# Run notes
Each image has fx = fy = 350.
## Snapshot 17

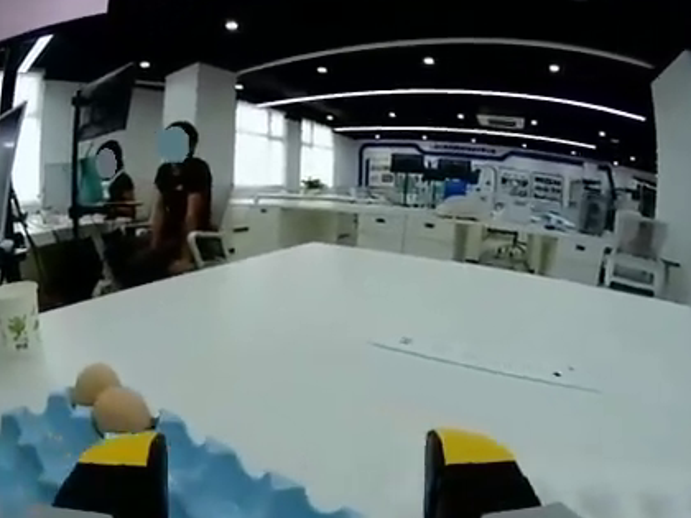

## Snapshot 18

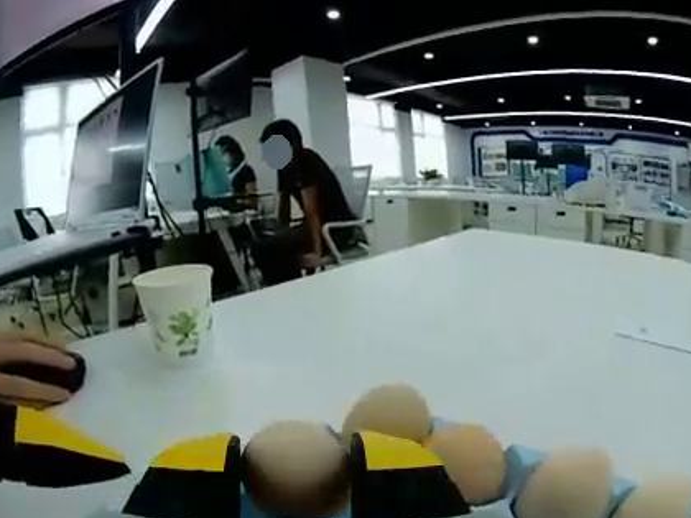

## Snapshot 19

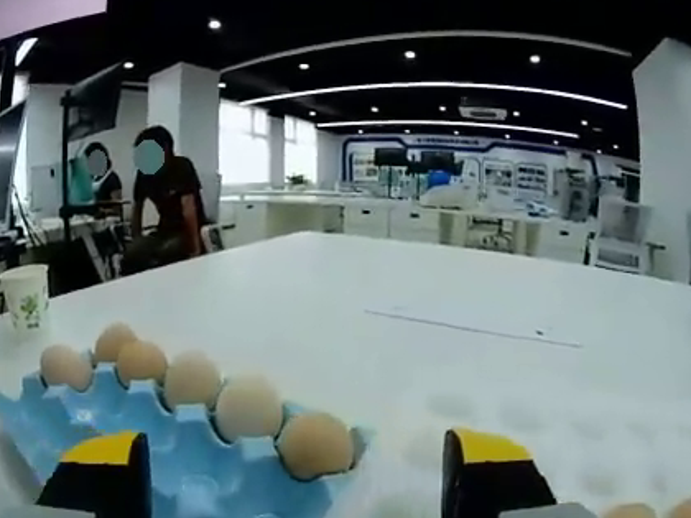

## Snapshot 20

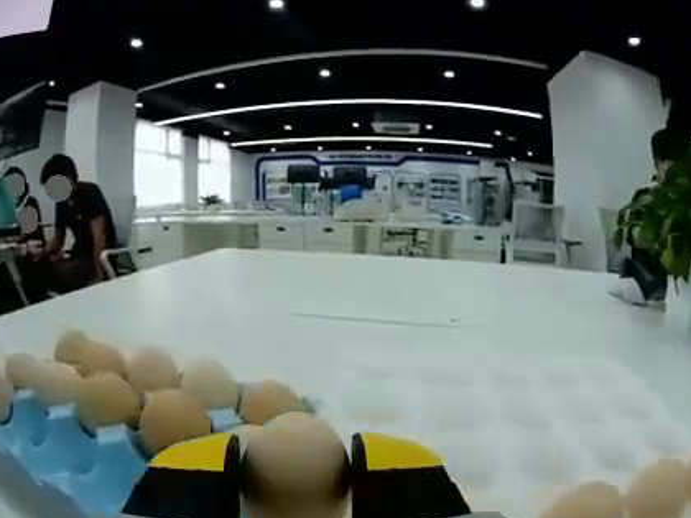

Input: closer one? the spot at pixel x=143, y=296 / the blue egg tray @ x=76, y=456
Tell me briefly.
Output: the blue egg tray @ x=76, y=456
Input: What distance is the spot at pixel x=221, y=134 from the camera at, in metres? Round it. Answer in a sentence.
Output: The depth is 5.3 m.
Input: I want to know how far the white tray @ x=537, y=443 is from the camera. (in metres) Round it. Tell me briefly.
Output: Estimated at 0.2 m.
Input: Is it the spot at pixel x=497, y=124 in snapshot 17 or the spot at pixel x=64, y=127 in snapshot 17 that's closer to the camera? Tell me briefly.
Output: The spot at pixel x=64, y=127 in snapshot 17, it seems.
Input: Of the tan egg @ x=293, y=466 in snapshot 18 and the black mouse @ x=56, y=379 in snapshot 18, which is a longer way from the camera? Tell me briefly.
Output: The black mouse, by depth.
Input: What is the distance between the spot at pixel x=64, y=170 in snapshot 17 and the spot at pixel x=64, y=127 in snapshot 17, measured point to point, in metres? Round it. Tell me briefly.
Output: Somewhere around 1.0 m.
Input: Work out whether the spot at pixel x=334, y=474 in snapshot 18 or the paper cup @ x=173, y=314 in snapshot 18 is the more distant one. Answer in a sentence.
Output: I'd go with the paper cup @ x=173, y=314 in snapshot 18.
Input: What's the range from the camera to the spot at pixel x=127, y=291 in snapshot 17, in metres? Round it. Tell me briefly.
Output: 0.5 m from the camera.
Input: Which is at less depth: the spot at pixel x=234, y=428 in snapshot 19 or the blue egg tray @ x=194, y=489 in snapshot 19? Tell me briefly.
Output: the blue egg tray @ x=194, y=489 in snapshot 19
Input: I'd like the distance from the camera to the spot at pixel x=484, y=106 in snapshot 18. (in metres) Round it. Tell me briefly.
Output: Around 5.6 m.
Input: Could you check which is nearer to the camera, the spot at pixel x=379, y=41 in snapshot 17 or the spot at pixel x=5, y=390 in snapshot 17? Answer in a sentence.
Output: The nearer one is the spot at pixel x=5, y=390 in snapshot 17.
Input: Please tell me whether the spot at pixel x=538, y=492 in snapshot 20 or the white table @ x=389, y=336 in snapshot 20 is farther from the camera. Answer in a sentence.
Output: The farther one is the white table @ x=389, y=336 in snapshot 20.
